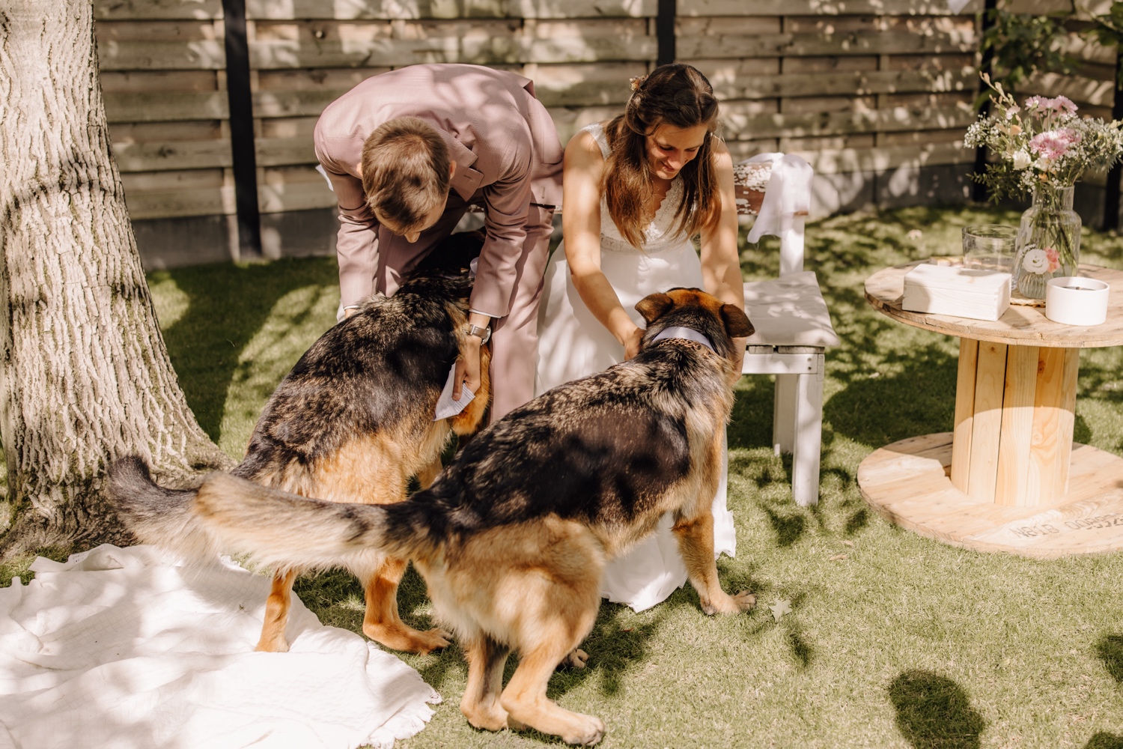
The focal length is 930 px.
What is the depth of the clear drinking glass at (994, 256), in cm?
469.5
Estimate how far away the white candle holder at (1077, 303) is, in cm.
399.4
